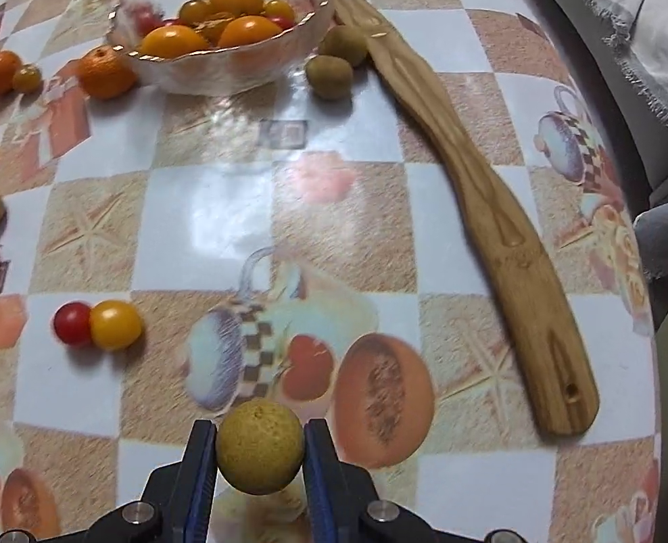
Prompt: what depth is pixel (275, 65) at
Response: 0.183 meters.

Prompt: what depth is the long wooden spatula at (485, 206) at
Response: 0.176 meters.

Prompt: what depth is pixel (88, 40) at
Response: 0.235 meters.

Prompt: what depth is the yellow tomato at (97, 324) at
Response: 0.147 meters.

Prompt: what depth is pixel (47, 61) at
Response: 0.231 meters.

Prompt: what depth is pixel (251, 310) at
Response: 0.169 meters.

